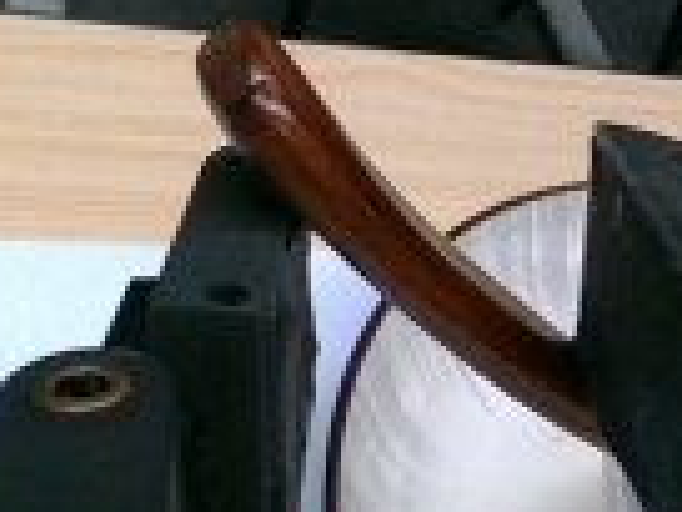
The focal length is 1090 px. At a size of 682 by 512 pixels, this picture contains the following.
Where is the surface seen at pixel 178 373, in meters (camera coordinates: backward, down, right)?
(-0.078, 0.008, -0.011)

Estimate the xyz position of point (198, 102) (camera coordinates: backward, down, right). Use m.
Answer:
(-0.294, -0.041, -0.038)

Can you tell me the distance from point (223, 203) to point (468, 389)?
113 mm

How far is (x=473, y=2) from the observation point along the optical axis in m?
1.536

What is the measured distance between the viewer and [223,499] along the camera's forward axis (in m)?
0.078

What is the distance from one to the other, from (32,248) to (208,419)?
15.1 centimetres

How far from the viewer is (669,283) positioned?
0.080m

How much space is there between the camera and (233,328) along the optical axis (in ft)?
0.254

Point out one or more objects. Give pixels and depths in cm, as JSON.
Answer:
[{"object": "glossy brown spoon handle", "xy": [368, 218], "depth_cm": 9.0}]

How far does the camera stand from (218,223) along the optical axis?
0.292 ft

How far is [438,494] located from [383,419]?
1.8cm

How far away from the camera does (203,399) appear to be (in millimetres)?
78

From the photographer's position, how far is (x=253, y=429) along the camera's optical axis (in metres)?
0.078

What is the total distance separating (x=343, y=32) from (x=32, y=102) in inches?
45.37

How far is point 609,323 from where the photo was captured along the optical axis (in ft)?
0.312
